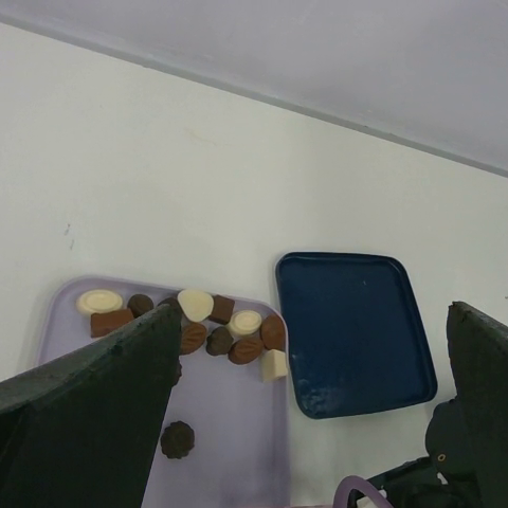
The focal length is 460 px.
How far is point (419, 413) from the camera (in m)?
0.525
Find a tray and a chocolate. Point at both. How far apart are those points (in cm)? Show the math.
Tray: at (362, 370), depth ≈ 50.9 cm
Chocolate: at (219, 343), depth ≈ 43.2 cm
Difference in the image plane ≈ 14.9 cm
Depth difference = 50.9 − 43.2 = 7.7 cm
Straight-line distance = √(difference in the image plane² + depth difference²) = √(14.9² + 7.7²) = 16.8 cm
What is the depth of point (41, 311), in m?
0.387
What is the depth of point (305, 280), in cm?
52.8
